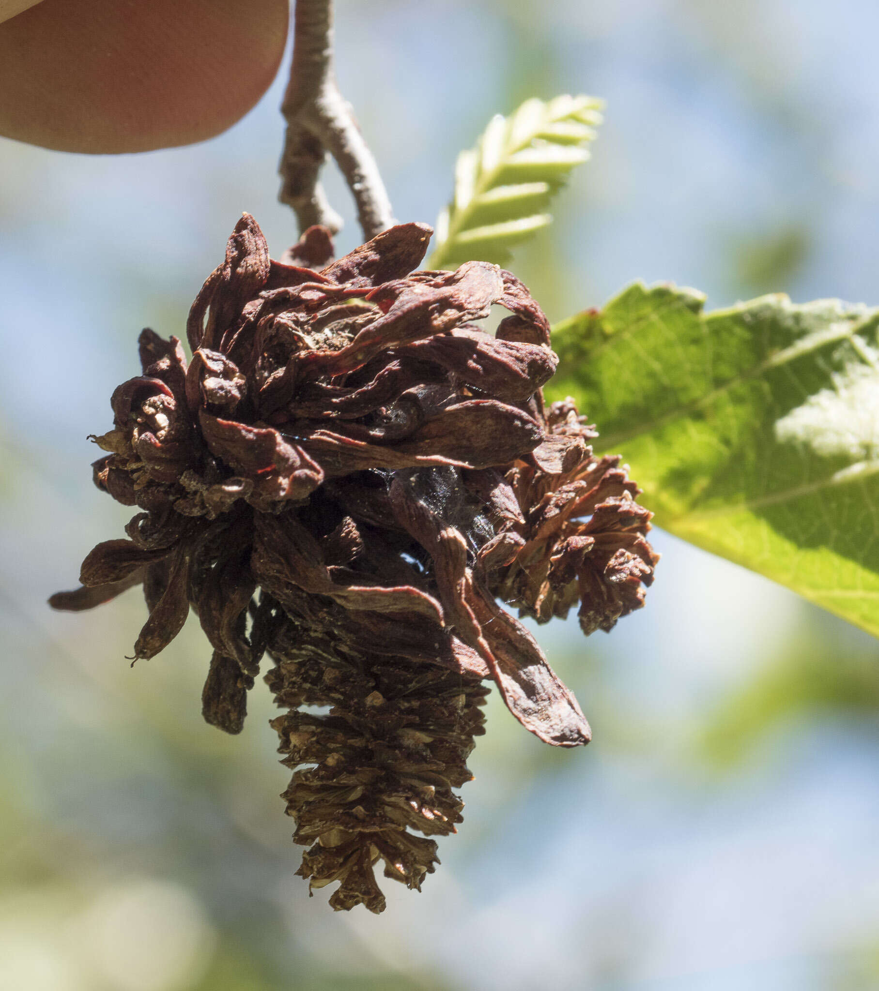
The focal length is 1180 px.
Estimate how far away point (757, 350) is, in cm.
8.5
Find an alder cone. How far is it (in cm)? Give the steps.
Pixel: (363, 526)
Endpoints: (303, 239), (433, 868)
Apparent span = sqrt((433 - 303)^2 + (868 - 239)^2) = 642 px
True span: about 3.3 cm
Depth = focal length * true span / apparent span = 1180 * 3.3 / 642 = 6.1 cm
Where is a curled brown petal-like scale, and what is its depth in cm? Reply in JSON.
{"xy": [529, 678], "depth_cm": 6.0}
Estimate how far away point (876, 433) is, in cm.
8.2
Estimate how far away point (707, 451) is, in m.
0.088
